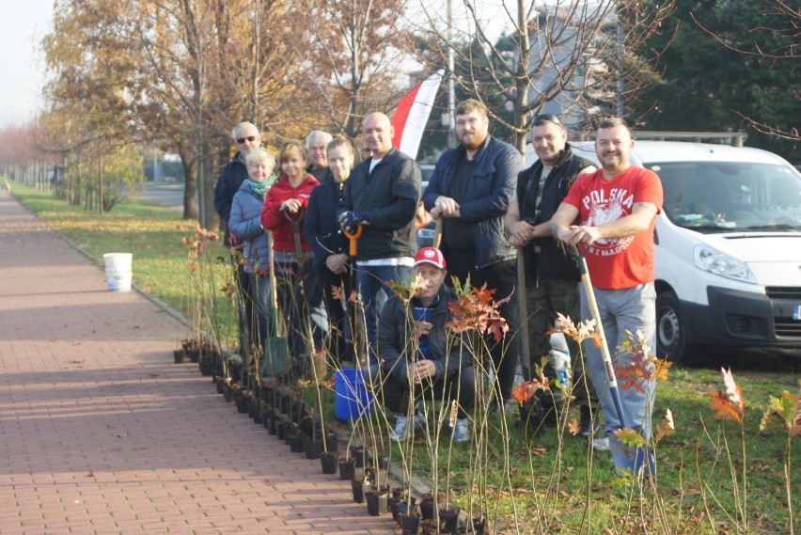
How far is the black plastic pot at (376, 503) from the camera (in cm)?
566.4
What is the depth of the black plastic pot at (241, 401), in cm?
844.1
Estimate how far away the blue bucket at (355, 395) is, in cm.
739.1
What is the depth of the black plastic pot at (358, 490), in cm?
587.1
